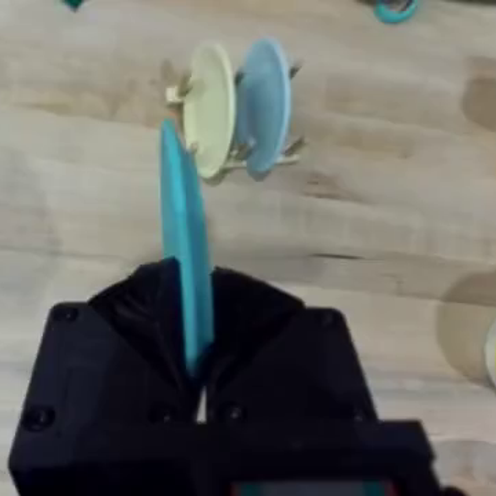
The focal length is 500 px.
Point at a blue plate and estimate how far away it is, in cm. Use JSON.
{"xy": [263, 83], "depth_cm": 43.4}
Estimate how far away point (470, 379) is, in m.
0.530
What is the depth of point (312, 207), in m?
0.518
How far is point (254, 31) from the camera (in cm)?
51.9
